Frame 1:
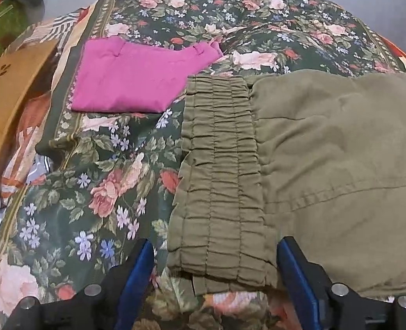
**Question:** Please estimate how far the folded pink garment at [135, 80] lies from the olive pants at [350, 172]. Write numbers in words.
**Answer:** thirteen inches

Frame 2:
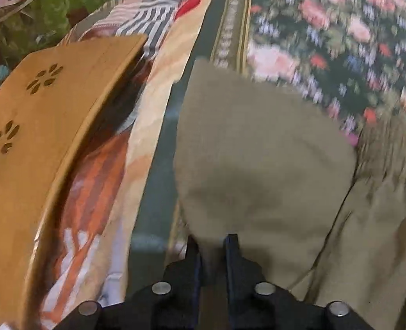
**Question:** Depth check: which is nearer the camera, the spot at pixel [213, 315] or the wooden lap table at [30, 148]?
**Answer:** the spot at pixel [213, 315]

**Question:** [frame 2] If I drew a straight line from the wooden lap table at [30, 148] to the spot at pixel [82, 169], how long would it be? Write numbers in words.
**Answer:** three inches

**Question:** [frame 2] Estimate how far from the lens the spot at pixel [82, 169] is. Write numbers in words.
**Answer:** ten inches

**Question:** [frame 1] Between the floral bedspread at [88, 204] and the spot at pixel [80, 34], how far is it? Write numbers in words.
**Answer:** seventeen inches

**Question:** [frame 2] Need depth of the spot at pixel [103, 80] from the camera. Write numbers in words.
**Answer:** twelve inches

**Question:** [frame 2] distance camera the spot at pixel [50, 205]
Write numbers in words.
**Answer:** eight inches

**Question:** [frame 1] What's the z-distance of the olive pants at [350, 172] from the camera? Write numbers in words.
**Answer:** five inches

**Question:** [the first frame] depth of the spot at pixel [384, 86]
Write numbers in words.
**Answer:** eleven inches

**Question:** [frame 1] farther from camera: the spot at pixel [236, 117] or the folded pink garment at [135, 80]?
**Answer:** the folded pink garment at [135, 80]

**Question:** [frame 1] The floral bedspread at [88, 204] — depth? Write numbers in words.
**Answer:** nine inches

